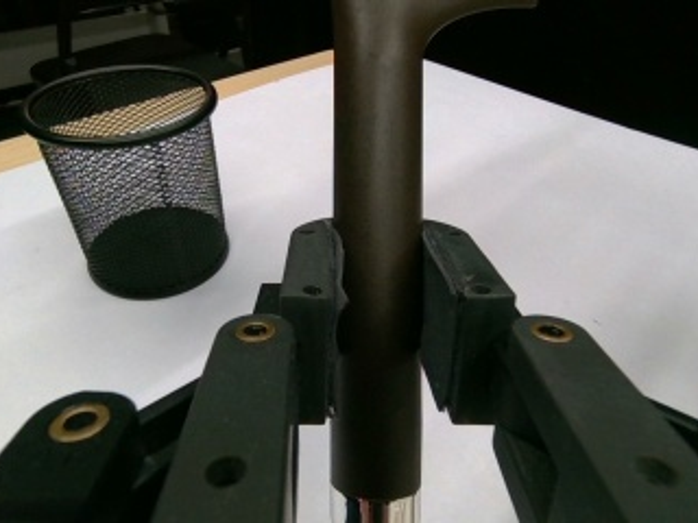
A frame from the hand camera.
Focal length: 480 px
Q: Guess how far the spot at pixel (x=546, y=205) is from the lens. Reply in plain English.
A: The spot at pixel (x=546, y=205) sits 0.35 meters from the camera.
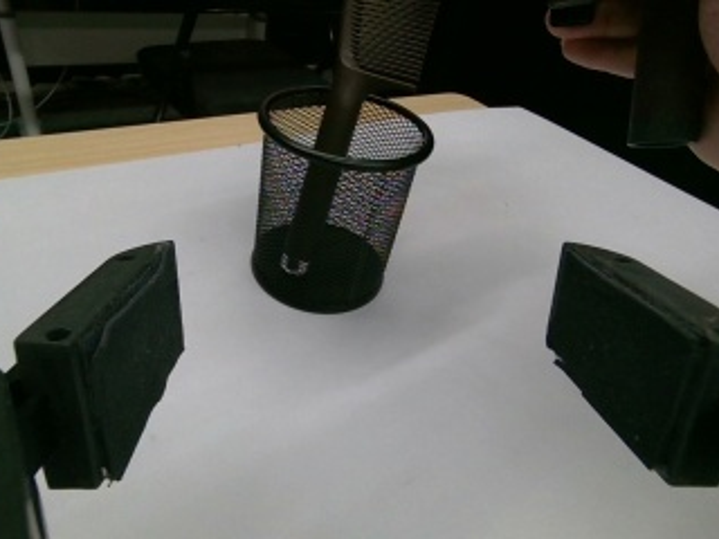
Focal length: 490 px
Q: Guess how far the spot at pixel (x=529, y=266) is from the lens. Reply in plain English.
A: The spot at pixel (x=529, y=266) sits 0.36 meters from the camera.
